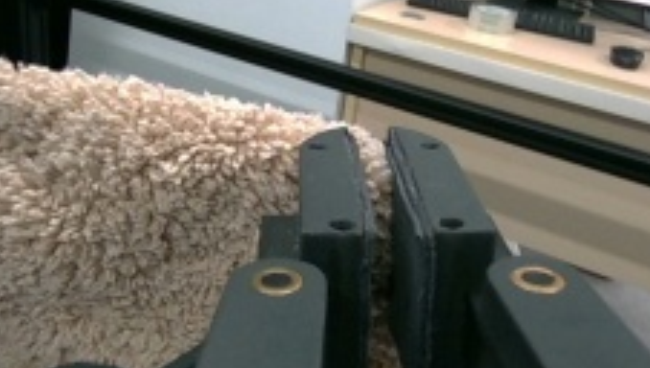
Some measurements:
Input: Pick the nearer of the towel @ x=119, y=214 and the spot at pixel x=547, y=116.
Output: The towel @ x=119, y=214
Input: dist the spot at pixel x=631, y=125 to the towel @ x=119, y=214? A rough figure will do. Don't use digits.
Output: One hundred twenty centimetres
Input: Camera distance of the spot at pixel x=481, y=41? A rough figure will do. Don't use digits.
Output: One hundred twenty-eight centimetres
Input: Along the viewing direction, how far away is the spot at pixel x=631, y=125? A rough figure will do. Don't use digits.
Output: One hundred fifteen centimetres
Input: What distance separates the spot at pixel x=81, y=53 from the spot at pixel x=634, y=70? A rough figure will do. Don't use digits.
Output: One hundred forty-five centimetres
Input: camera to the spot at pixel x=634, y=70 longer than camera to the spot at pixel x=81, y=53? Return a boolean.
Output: False
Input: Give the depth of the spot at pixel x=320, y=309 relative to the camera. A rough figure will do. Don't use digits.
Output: Six centimetres
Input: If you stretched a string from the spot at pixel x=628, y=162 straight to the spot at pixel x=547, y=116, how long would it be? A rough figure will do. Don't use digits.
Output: Thirty-five centimetres
